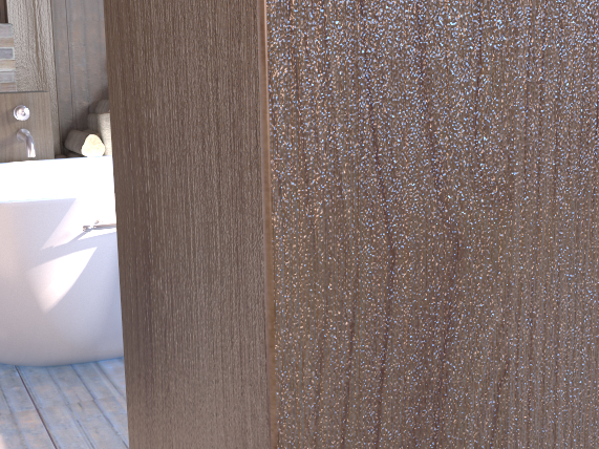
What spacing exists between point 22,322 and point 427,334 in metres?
2.98

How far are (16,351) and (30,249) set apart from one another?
0.43 meters

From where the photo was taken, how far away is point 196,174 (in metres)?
0.42

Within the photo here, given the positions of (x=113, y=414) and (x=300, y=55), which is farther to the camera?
(x=113, y=414)

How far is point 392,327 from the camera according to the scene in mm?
382

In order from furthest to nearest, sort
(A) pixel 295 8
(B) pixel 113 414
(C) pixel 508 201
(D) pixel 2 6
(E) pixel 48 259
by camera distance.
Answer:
(D) pixel 2 6
(E) pixel 48 259
(B) pixel 113 414
(C) pixel 508 201
(A) pixel 295 8

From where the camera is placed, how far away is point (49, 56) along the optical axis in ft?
18.0

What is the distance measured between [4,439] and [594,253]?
259 cm

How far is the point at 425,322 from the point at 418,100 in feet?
0.30

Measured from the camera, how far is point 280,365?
0.36 meters

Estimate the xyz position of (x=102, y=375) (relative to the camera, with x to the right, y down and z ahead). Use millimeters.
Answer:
(-698, 533, 3259)

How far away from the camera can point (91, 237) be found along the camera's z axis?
3122 millimetres

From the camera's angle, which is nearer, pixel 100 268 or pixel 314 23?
pixel 314 23

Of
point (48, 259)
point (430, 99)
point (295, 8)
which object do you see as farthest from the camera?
point (48, 259)

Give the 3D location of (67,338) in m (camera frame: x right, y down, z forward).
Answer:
(-0.82, 0.40, 3.25)

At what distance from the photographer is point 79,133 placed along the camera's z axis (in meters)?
5.45

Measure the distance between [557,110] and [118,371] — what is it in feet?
9.98

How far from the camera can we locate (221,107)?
0.38 m

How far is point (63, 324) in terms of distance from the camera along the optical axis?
3217 millimetres

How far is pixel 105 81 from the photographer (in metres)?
5.75

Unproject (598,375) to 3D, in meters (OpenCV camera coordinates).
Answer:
(0.14, 0.07, 0.43)

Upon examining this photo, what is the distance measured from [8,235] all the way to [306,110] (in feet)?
9.31

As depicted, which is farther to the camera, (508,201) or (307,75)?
(508,201)
